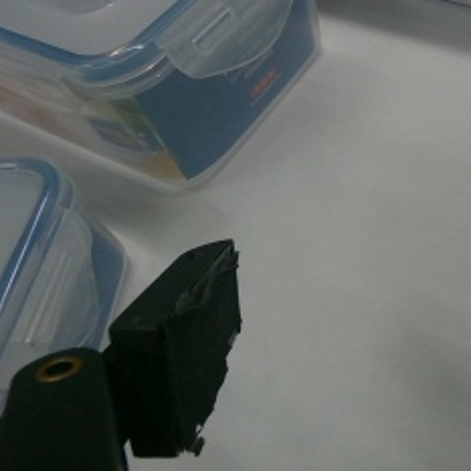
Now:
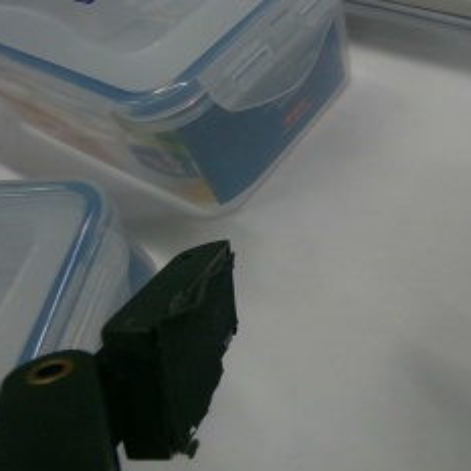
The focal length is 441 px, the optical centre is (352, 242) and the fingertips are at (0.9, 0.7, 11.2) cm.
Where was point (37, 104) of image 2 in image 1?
out of view
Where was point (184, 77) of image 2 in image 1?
[141, 40]
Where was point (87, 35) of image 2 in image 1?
out of view
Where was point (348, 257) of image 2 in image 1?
[325, 238]
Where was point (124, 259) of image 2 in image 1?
[86, 242]
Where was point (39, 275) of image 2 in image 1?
out of view
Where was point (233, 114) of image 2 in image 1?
[196, 81]
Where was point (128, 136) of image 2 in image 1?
[84, 106]
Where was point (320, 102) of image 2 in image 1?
[289, 73]
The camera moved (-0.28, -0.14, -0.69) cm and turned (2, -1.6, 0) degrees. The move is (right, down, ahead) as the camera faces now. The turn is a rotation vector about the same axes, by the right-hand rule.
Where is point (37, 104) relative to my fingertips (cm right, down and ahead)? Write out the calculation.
Match in image 1: out of view, so can't triangulate
Estimated depth ~ 18.9 cm
Right of the camera ~ -13.7 cm
Down from the camera ~ -6.0 cm
From the fingertips = (right, down, depth) - fingertips = (-13.7, -6.0, 18.9) - (0.9, 0.7, 11.2) = (-14.6, -6.7, 7.7) cm
Would the fingertips close on that exact spot? no
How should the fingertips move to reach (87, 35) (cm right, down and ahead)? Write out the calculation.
Match in image 1: out of view, so can't triangulate
Estimated depth ~ 16.4 cm
Right of the camera ~ -10.0 cm
Down from the camera ~ -7.8 cm
From the fingertips = (right, down, depth) - fingertips = (-10.0, -7.8, 16.4) - (0.9, 0.7, 11.2) = (-10.9, -8.5, 5.2) cm
Would the fingertips close on that exact spot? no
